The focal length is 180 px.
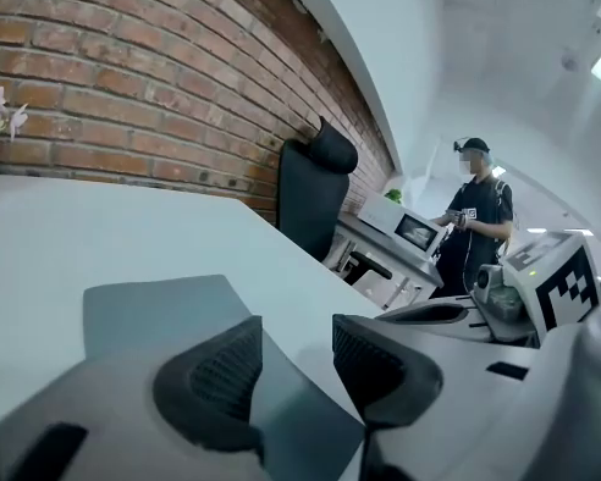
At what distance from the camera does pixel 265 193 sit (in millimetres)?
739

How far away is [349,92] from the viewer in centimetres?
75.3

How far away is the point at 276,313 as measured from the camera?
0.222 m

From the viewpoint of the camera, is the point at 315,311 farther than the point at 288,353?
Yes

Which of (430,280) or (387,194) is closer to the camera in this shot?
(430,280)

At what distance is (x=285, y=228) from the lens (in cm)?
67.9

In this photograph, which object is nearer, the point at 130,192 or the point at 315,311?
the point at 315,311

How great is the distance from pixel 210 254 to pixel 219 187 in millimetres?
383

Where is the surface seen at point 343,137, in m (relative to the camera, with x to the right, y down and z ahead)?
(0.195, -0.458, 0.737)

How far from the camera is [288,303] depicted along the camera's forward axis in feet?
0.817

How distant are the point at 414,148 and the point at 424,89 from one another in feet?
2.479

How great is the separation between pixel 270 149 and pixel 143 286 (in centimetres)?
61.6

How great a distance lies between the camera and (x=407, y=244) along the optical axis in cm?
120.6

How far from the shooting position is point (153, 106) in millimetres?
294

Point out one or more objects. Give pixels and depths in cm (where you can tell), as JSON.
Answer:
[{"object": "cover", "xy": [156, 308], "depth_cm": 14.3}, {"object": "person", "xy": [477, 215]}]

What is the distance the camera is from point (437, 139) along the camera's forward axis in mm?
1749

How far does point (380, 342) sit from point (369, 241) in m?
0.946

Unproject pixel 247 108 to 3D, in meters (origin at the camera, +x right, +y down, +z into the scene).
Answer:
(-0.163, -0.407, 0.473)
